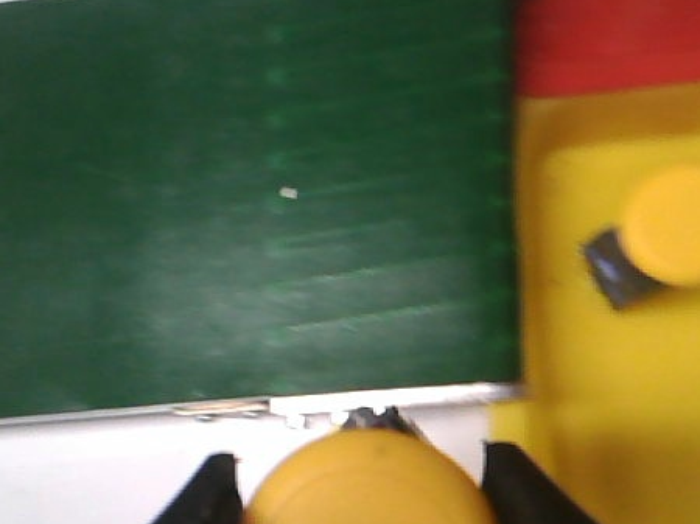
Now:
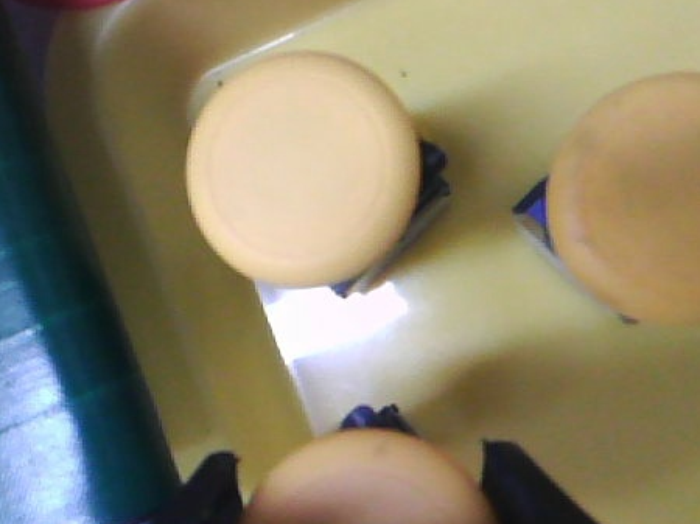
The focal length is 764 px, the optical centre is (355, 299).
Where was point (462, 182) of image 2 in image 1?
out of view
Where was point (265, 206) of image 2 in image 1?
[673, 234]
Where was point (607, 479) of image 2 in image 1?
out of view
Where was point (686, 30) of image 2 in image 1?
out of view
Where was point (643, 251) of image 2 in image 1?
out of view
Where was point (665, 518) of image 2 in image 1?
out of view
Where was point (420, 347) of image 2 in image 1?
[651, 362]
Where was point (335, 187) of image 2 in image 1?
out of view
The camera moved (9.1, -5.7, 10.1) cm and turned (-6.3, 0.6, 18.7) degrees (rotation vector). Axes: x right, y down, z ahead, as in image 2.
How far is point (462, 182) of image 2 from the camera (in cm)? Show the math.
Match in image 1: out of view, so can't triangulate
Estimated depth ≈ 19.5 cm
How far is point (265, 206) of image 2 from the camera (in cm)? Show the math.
Match in image 1: (673, 234)
Lens distortion: small
With the camera's turn undone = (673, 234) rotated by (6.3, -0.6, -18.7) degrees = (619, 50)
Shift in x = 619 - 265 = 354 px
Pixels from centre = 619 - 355 = 264 px
Depth = (focal length × move right - pixels from centre × move ahead) / shift = (764 × 9.1 - 264 × 10.1) / 354 = (6952.4 - 2666.4) / 354 = 4286 / 354 = 12.1 cm
